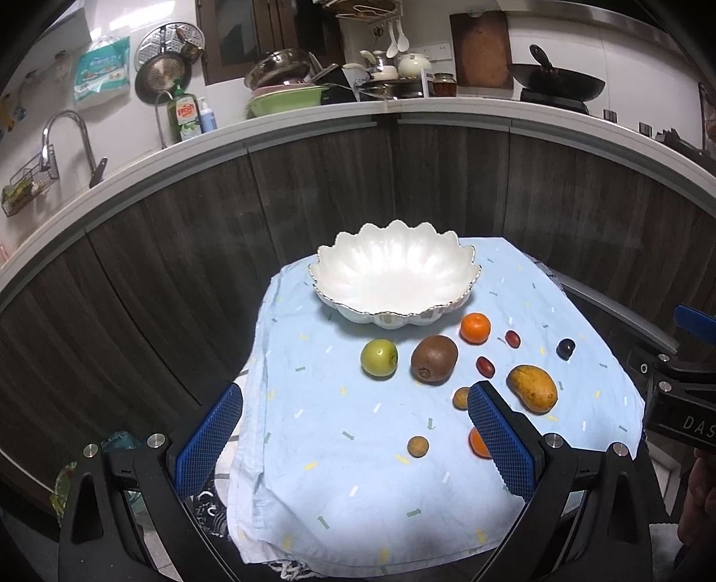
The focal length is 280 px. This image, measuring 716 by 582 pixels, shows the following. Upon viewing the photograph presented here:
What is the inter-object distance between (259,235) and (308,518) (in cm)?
57.8

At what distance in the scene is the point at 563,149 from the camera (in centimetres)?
37.6

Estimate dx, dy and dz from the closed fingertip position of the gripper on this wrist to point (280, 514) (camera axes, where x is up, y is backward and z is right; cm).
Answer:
(-16.9, -7.6, -7.3)

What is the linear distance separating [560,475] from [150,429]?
0.90 m

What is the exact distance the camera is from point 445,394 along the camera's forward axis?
1.032 feet

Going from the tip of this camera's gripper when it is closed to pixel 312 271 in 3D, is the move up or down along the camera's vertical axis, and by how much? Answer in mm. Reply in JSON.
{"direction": "up", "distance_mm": 91}

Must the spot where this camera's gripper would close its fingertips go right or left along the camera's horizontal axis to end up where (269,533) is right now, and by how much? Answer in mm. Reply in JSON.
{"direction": "left", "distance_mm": 80}

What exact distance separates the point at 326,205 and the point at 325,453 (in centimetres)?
60.6

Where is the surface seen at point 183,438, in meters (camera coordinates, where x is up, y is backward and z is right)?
(-0.041, -0.065, -0.053)

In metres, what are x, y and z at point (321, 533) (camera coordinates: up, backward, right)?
(-0.222, -0.199, -0.032)

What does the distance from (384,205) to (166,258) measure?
0.64 metres

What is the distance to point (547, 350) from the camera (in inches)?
12.96

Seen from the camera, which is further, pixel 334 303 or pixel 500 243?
pixel 500 243

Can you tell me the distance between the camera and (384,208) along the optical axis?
2.759ft

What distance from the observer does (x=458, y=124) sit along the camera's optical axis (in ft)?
1.76

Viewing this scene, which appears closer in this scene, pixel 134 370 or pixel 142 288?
pixel 142 288

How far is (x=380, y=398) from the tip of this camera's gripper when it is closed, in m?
0.21

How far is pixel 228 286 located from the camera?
0.61 m

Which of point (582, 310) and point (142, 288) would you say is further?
point (582, 310)

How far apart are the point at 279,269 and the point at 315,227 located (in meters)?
0.15

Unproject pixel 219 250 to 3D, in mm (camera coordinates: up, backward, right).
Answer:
(123, -561, -305)

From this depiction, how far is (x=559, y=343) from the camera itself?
31.9 centimetres

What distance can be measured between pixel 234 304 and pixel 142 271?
25.3 cm

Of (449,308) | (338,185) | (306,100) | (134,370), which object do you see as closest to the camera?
(449,308)

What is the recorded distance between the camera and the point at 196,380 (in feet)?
2.12

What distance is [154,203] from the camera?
41.5 cm

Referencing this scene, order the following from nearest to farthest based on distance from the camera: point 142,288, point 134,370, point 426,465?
1. point 426,465
2. point 142,288
3. point 134,370
